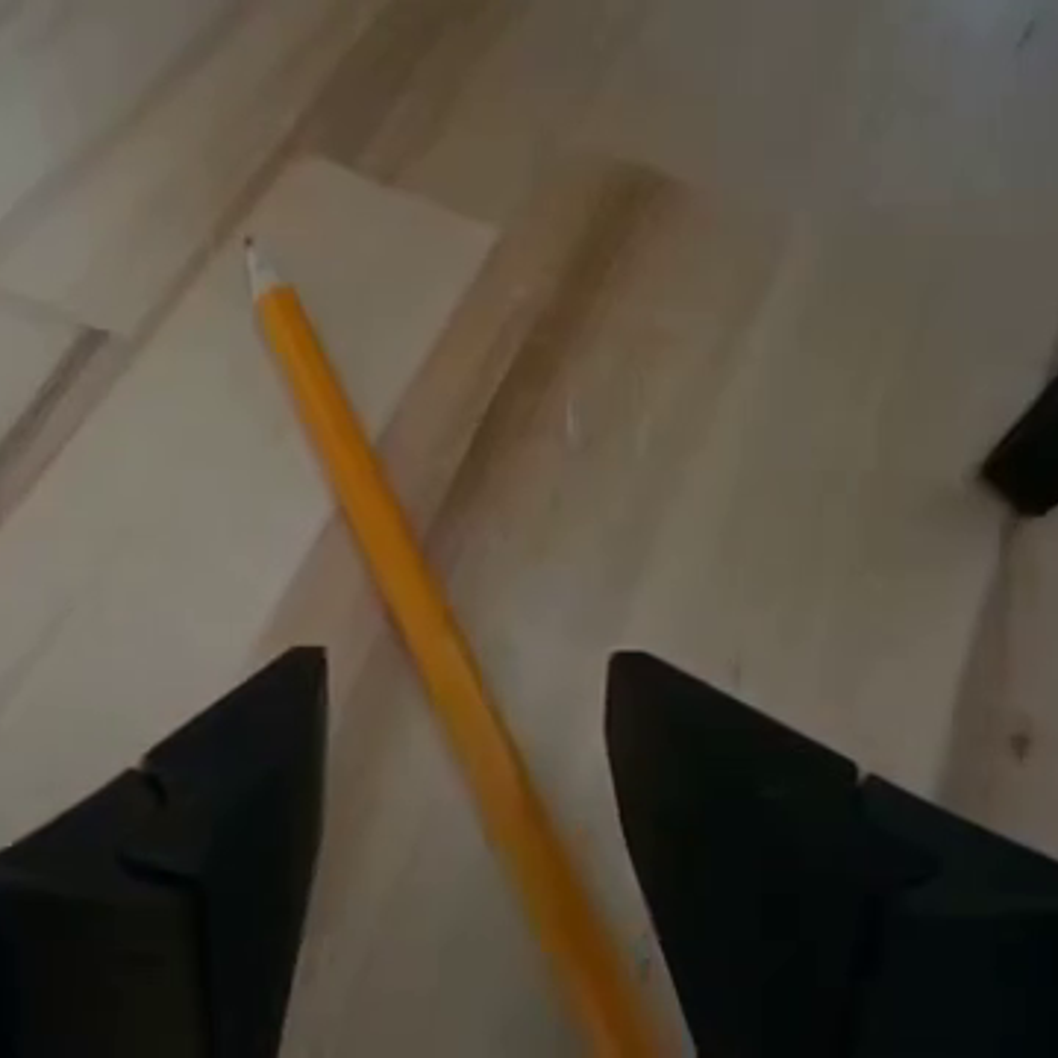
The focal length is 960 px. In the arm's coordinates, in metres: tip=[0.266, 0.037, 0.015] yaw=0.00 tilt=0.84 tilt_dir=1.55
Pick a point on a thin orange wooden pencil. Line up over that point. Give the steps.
Thin orange wooden pencil: pixel (404, 601)
Spot straight below the gripper: (467, 754)
Error right in the image ≈ -0.008 m
Error up in the image ≈ 0.022 m
Image right, in the arm's axes = (cos(yaw), sin(yaw)) = (cos(0.00), sin(0.00)) = (1.000, 0.000)
Image up, in the arm's axes = (-sin(yaw), cos(yaw)) = (0.000, 1.000)
Move = error right * image right + error up * image up = -0.008 * (1.000, 0.000) + 0.022 * (0.000, 1.000) = (-0.008, 0.022) m
Goal = tip + move = (0.266, 0.037) + (-0.008, 0.022) = (0.258, 0.059) m
Distance to move = sqrt((-0.008)^2 + 0.022^2) = 0.023 m
Lined up before moving (within 0.02 m)? 0.023 >= 0.02, so no
